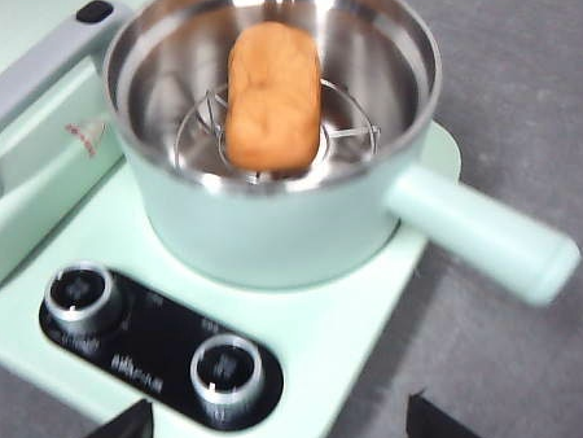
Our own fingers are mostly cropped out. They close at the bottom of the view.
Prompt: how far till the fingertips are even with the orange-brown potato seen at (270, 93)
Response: 17.8 cm

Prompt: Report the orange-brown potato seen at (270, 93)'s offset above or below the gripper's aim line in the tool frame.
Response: 5.3 cm up

